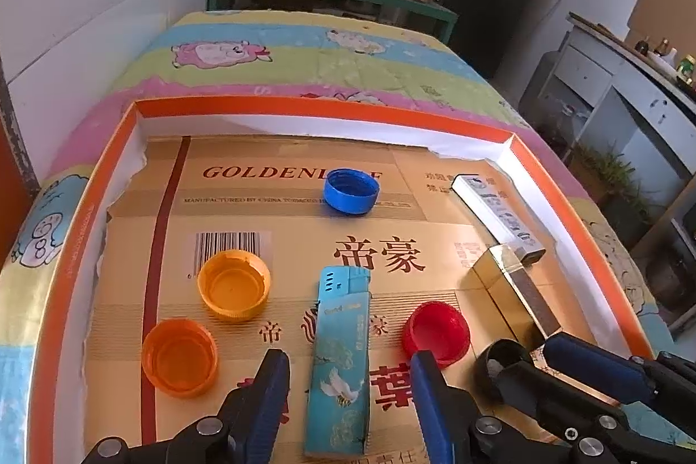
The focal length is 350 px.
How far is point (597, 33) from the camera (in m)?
0.887
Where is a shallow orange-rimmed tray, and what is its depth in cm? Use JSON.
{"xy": [76, 243], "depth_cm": 11.8}
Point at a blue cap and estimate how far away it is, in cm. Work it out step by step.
Position in the image: (351, 192)
Edge pixels: (323, 186), (377, 198)
Apparent size = sqrt((377 - 323)^2 + (198 - 186)^2) = 55 px
True size: about 3.0 cm
Distance = focal length * true size / apparent size = 350 * 3.0 / 55 = 19.1 cm
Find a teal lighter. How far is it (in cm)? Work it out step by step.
Position in the image: (339, 362)
Edge pixels: (312, 359), (369, 365)
Apparent size = sqrt((369 - 312)^2 + (365 - 359)^2) = 57 px
True size: about 2.2 cm
Distance = focal length * true size / apparent size = 350 * 2.2 / 57 = 13.5 cm
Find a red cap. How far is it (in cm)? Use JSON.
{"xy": [437, 333], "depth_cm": 15.7}
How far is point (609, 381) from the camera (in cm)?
12.0
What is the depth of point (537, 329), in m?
0.158
